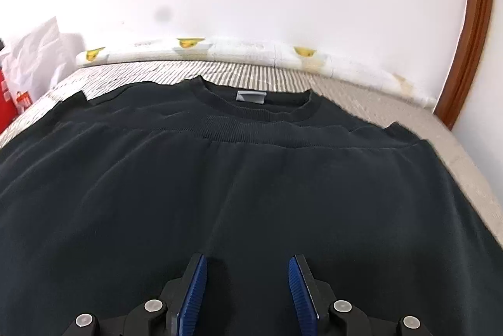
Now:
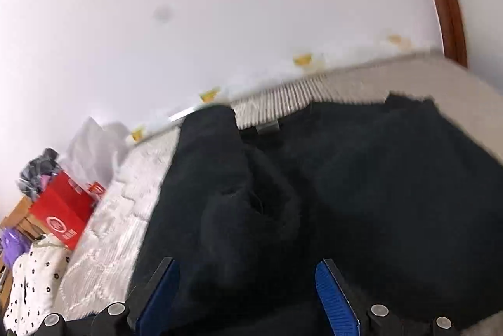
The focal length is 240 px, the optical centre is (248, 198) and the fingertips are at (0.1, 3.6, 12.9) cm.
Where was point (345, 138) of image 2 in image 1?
[343, 143]
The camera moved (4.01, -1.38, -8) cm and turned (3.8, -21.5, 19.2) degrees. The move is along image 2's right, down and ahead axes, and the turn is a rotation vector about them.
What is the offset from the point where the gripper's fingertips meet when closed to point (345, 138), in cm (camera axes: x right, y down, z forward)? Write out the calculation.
In image 1: (343, 143)
Lens distortion: small
Corrected for the turn = (343, 143) rotated by (-3.8, 21.5, -19.2) degrees = (437, 97)
Parallax in x = 437 − 345 = 92 px
Pixels from centre = 437 − 248 = 189 px
Depth = (focal length × move right − pixels from centre × move ahead) / parallax = (240 × 4.01 − 189 × (-8)) / 92 = (962.4 − (-1512)) / 92 = 2474.4 / 92 = 26.9 cm
Right of the camera ≈ 11.9 cm
Down from the camera ≈ -7.4 cm
Offset = (right, down, depth) − fingertips = (11.9, -7.4, 26.9) − (0.1, 3.6, 12.9) = (11.8, -11.0, 14.0) cm
Between the fingers? no
